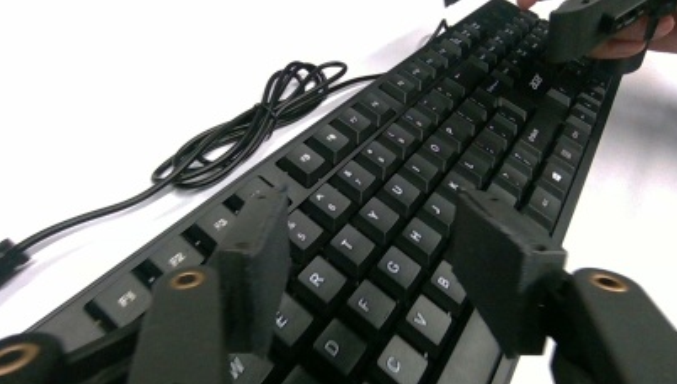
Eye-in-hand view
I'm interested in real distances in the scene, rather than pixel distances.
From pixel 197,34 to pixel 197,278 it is 227 mm.
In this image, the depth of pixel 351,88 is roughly 235 mm.
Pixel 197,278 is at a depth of 65 mm.
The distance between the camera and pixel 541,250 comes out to 69 mm.
